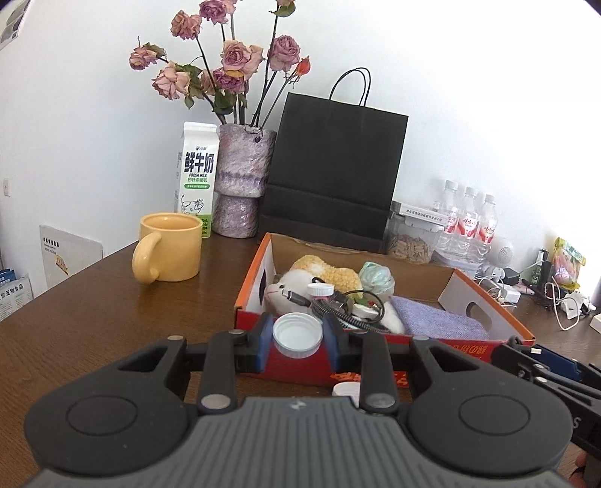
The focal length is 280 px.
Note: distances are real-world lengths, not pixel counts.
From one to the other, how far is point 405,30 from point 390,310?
682mm

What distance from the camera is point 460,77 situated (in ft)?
1.742

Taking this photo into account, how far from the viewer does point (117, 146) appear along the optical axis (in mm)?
667

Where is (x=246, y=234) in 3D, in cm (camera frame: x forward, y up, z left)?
(60.6, 3.6, 11.3)

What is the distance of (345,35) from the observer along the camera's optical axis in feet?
1.754

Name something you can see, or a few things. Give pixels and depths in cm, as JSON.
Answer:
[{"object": "plush toy", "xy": [319, 272], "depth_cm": 35.8}, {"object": "yellow mug", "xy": [169, 248], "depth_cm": 34.4}, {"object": "white bottle cap", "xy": [298, 335], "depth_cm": 13.5}, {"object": "red cardboard box", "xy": [466, 344], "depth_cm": 21.5}]

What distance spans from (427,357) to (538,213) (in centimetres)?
86.2

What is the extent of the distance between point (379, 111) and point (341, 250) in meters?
0.302

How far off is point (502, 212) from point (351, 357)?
767 mm

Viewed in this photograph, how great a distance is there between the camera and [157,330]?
262mm

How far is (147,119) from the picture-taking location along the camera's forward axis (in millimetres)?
638

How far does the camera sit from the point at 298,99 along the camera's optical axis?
510mm

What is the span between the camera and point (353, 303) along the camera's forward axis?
30.2 centimetres

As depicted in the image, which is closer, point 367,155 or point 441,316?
point 441,316

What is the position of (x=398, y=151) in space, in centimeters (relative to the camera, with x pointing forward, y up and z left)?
(50.3, 19.5, -19.6)

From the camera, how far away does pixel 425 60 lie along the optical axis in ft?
1.742

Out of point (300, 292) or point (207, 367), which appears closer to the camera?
point (207, 367)

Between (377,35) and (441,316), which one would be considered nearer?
(441,316)
